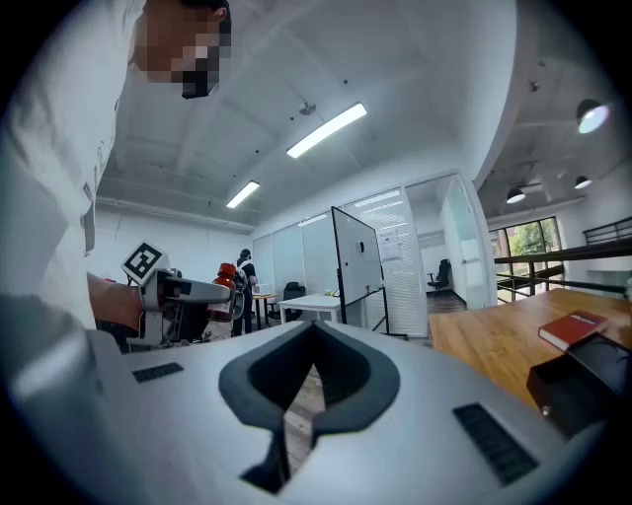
What's the range from the camera to point (435,141)? Answer in m.

1.80 m.

Tell me which of point (429,249) and point (277,139) sits nearer to the lens.

Point (277,139).

how far away is point (435,141) from point (429,249)
Answer in m.

2.79 m.

Quick one: depth of point (273,156)? Answer in m.

2.70 m.

Can you tell how far point (243,164) is from the camera? Answer in m.

2.88 m.

Distance, point (377,115) to point (243,164)? Answer in m.

2.83 m.

